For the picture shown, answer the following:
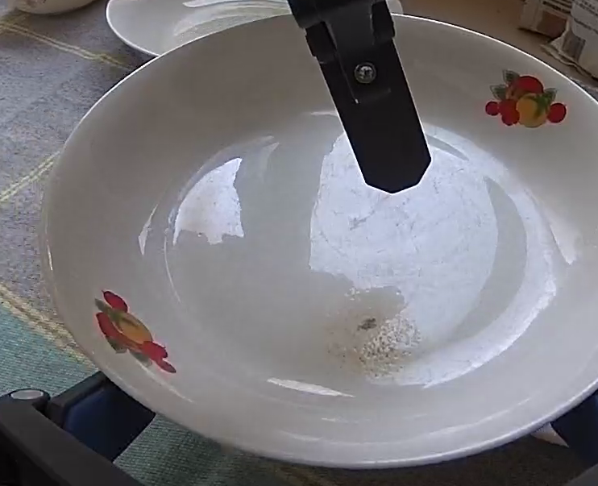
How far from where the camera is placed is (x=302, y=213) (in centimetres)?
17.0

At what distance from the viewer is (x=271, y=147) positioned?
18.7 centimetres

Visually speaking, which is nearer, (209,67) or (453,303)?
(453,303)

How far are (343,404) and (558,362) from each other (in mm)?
47

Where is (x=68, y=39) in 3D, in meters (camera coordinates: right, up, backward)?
(-0.154, 0.130, -0.357)

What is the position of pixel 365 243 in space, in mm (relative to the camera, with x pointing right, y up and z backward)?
(18, 0, -165)

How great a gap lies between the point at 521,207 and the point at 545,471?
0.09m

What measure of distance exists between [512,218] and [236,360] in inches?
3.51

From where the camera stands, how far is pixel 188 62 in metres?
0.18

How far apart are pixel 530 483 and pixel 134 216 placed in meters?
0.15

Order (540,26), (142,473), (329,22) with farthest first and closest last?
(540,26) > (142,473) > (329,22)

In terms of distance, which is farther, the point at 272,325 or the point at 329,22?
the point at 272,325

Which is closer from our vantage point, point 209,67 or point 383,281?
point 383,281

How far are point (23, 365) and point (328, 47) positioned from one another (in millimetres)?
156

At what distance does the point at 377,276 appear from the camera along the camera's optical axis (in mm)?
157

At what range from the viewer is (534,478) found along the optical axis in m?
0.18

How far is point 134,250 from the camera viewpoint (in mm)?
153

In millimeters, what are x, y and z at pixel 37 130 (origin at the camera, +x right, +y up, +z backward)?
(-138, 57, -291)

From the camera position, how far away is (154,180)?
0.17 metres

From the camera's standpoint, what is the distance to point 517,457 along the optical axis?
0.595 feet

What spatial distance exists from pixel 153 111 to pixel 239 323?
2.82 inches

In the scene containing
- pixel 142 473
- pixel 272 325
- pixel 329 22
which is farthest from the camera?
pixel 142 473

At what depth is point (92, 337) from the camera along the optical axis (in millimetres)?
112
